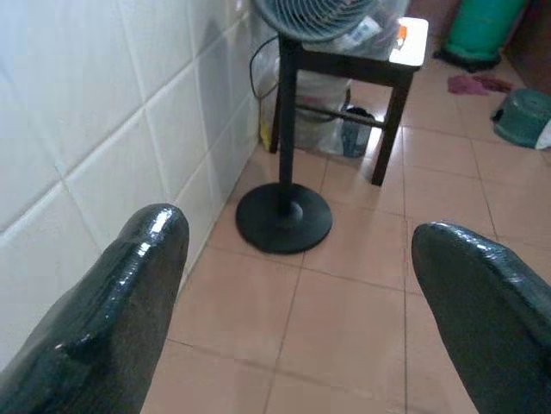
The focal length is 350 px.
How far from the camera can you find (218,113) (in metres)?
0.830

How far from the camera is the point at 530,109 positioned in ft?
4.221

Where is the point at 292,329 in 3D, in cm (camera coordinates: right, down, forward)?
(3.3, 28.2, 80.7)

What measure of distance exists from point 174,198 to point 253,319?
336 mm

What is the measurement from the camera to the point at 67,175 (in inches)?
16.59

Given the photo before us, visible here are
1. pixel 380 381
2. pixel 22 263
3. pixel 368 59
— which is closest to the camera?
pixel 22 263

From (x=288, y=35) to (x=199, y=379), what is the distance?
0.681 meters

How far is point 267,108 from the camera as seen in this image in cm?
116.3

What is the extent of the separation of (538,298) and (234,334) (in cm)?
79.3

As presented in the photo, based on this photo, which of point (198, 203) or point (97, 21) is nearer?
point (97, 21)

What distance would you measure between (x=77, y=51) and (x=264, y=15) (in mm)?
280

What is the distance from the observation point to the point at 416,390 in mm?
737

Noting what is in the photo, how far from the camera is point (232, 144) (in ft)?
3.182

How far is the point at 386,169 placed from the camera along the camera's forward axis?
1.180m

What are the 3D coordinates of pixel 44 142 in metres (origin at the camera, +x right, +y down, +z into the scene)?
(-0.255, -0.070, 0.380)

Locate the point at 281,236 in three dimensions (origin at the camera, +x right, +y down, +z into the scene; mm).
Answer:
(8, 79, 937)

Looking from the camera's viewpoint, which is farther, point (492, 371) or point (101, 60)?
point (101, 60)

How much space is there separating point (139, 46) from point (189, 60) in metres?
0.156

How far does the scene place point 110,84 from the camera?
1.509 ft

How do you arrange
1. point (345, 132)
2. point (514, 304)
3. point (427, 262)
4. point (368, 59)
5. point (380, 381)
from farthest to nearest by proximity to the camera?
point (345, 132)
point (368, 59)
point (380, 381)
point (427, 262)
point (514, 304)

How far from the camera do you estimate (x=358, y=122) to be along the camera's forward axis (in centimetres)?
100.4

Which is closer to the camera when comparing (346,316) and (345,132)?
(346,316)

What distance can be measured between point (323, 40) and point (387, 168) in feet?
2.259
